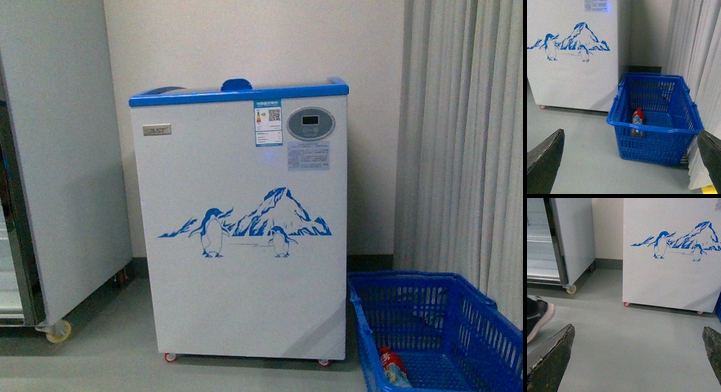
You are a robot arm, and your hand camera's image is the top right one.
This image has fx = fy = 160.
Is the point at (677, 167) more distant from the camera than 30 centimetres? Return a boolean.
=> true
